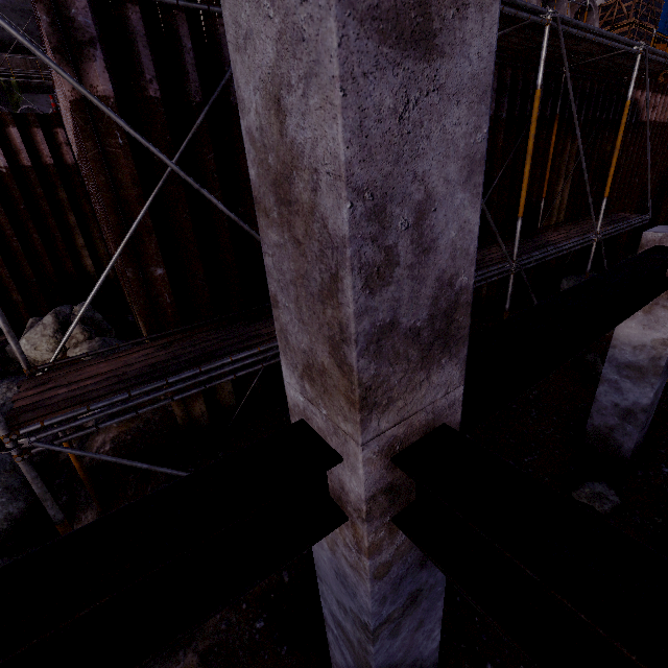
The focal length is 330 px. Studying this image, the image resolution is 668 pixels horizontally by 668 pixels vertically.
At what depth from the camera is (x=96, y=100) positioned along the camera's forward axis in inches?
100.0

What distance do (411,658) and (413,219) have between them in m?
2.74

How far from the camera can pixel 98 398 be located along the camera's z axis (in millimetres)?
3477

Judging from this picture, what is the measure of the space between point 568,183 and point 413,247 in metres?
12.6

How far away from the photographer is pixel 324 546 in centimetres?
197

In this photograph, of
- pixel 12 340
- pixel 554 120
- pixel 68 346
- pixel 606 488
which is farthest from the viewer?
pixel 554 120

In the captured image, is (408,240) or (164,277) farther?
(164,277)

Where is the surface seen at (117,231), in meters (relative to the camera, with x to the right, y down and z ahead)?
(-2.90, -1.37, 4.46)

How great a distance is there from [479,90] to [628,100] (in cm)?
1018

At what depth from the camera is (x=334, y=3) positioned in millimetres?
708

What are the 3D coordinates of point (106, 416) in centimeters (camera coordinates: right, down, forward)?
(-407, 149, 599)

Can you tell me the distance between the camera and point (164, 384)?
3.52m

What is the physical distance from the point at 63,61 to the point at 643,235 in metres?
7.10

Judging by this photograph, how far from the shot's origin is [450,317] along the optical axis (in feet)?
4.24

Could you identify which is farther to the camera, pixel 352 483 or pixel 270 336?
pixel 270 336

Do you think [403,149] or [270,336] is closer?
[403,149]

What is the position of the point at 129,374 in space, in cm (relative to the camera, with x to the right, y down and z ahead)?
(-235, 46, 384)

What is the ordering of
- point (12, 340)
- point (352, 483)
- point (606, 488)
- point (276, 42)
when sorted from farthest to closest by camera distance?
1. point (606, 488)
2. point (12, 340)
3. point (352, 483)
4. point (276, 42)

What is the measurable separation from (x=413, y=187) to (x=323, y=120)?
32cm

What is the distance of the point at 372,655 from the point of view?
72.7 inches

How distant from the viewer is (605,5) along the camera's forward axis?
39.3 feet

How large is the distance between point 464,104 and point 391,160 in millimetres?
333

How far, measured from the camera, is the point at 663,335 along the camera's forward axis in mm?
4281
